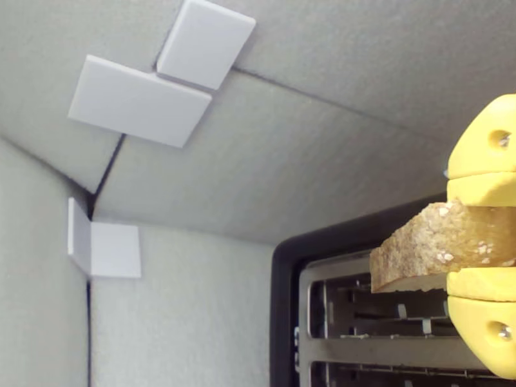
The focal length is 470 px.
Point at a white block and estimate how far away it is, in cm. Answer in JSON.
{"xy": [210, 31], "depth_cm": 41.6}
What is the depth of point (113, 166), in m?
0.54
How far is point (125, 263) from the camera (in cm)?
57.8
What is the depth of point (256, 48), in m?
0.44
